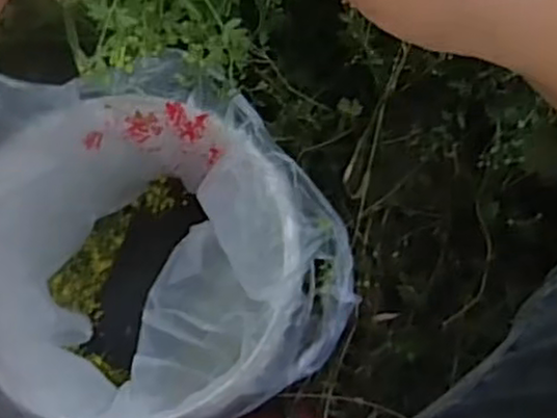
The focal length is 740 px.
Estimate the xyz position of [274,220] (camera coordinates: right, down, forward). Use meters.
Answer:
(-0.002, 0.008, 0.483)

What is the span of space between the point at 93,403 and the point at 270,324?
0.412 ft

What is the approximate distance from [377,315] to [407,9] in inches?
18.88

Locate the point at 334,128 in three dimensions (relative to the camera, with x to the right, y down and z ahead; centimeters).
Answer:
(4.7, -6.8, 61.9)

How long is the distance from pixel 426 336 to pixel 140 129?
0.322 meters

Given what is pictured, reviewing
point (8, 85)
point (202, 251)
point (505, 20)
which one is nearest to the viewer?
point (505, 20)

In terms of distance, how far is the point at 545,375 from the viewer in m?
0.392

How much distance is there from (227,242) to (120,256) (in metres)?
0.210

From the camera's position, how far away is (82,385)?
493 millimetres

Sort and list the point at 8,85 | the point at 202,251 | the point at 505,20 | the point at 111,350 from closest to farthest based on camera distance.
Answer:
the point at 505,20 < the point at 8,85 < the point at 202,251 < the point at 111,350

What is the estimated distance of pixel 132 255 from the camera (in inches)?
26.37

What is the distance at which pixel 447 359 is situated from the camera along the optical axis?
653 mm

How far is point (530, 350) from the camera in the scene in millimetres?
403

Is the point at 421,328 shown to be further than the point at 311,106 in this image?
Yes

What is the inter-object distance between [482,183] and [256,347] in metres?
0.262

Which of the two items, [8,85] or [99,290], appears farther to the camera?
[99,290]

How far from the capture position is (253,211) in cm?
48.0

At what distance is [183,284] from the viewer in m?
0.547

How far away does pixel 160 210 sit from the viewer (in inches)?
26.75

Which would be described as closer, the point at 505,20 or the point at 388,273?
the point at 505,20

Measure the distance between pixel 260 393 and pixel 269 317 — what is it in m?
0.056

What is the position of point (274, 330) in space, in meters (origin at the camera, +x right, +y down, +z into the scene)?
(-0.002, 0.078, 0.477)

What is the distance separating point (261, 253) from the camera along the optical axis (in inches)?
18.79
